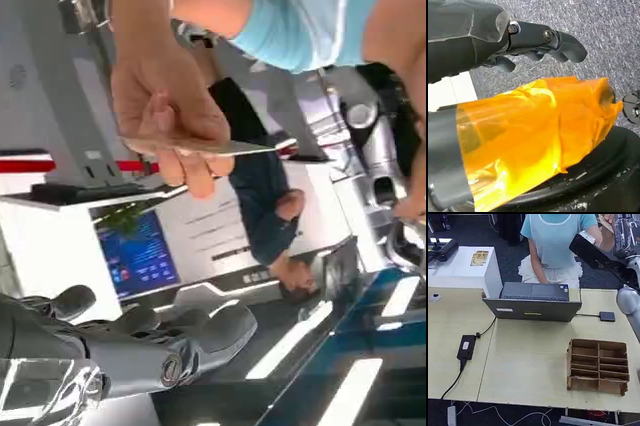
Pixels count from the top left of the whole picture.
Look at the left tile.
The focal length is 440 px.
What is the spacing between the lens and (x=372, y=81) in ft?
6.168

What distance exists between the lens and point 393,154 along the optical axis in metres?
1.914

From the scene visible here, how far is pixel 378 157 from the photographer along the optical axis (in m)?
1.915

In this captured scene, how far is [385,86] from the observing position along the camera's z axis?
188.5 centimetres

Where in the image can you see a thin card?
(228,148)
